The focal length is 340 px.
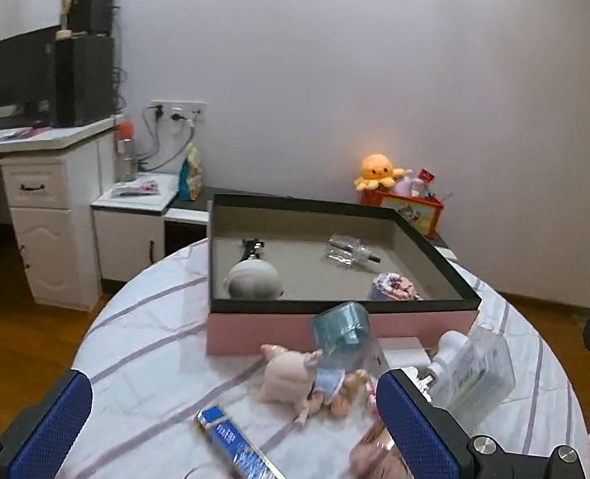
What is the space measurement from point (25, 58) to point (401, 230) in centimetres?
162.5

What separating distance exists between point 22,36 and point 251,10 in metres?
1.030

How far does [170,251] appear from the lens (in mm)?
1282

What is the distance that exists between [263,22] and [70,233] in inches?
44.70

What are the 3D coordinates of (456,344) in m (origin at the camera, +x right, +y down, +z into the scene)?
(0.154, 0.092, 0.286)

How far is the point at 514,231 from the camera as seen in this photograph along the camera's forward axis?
1.683m

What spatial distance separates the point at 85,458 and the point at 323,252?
37.6 centimetres

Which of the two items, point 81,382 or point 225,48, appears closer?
point 81,382

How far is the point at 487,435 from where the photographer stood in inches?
9.34

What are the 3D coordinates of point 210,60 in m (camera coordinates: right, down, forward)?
(-0.322, -0.770, 1.289)

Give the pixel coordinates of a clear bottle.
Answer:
(347, 250)

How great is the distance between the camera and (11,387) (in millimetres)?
783

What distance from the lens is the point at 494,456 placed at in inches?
2.37

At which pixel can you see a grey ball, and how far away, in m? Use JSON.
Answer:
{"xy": [252, 281], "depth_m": 0.278}

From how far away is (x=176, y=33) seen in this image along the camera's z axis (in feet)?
3.997

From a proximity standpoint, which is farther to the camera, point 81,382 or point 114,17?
point 114,17

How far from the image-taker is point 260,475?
6.90 inches

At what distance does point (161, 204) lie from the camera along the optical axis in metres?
1.211

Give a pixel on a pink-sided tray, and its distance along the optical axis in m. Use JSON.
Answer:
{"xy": [265, 331], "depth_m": 0.276}

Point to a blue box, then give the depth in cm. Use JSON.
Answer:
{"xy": [242, 455], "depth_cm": 18.6}
